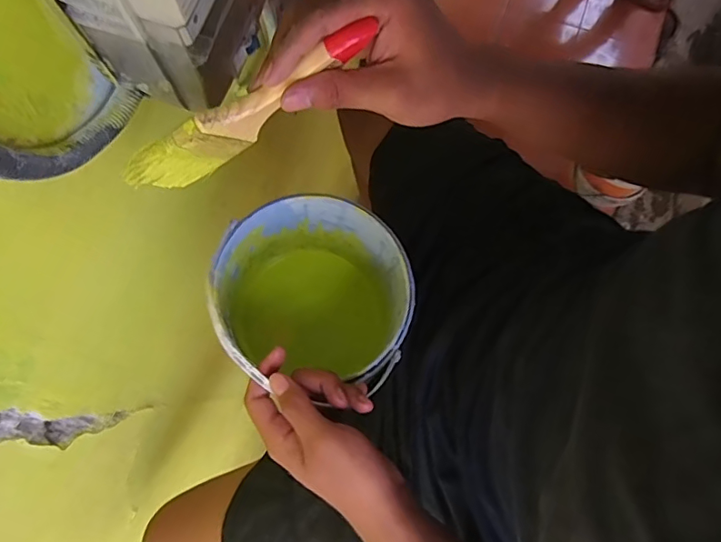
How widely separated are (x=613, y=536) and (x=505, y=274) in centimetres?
25.9

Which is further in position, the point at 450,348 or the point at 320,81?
the point at 450,348

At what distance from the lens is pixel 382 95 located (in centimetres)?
28.6

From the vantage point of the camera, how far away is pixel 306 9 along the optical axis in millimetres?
269

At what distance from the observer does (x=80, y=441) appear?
0.542 metres

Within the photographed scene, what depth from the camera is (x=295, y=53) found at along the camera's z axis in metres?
0.275

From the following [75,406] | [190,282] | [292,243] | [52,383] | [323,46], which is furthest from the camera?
[190,282]

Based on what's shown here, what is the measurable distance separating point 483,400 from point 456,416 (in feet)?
0.137

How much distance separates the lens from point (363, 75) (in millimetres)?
288

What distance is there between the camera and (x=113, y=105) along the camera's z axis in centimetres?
38.3

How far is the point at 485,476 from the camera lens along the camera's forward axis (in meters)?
0.379

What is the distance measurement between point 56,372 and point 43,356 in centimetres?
3.8

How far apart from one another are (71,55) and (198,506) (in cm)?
58.4

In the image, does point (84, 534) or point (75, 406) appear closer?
point (75, 406)

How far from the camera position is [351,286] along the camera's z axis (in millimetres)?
641

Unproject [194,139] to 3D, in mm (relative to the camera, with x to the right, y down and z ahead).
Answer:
(-100, -79, 304)

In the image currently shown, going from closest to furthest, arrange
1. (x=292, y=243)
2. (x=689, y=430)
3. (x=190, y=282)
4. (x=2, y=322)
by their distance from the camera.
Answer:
(x=689, y=430) < (x=2, y=322) < (x=292, y=243) < (x=190, y=282)

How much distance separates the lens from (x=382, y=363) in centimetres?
45.0

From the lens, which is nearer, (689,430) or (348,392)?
(689,430)

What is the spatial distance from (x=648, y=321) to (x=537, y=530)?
136 mm

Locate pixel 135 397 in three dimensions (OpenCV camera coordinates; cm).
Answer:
(-28.6, 16.2, 64.8)

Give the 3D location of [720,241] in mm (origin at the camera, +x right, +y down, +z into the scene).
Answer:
(173, -14, 248)
